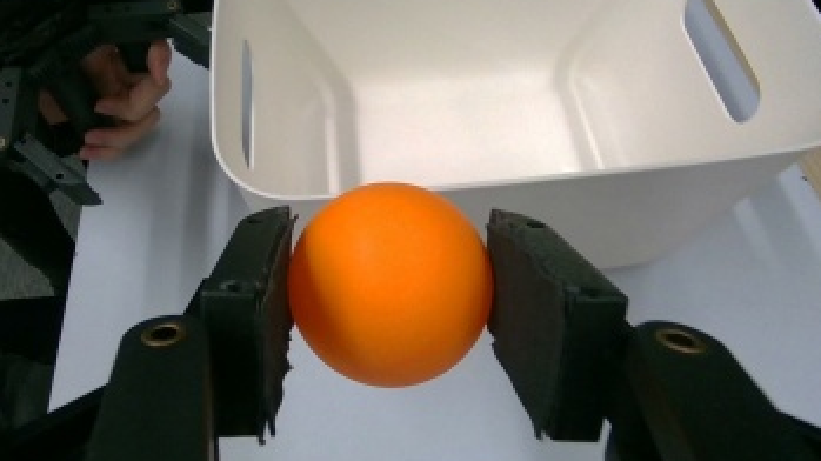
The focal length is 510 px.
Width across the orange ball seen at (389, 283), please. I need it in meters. Just about 0.036 m.
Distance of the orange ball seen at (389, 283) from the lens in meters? The depth is 0.084 m.
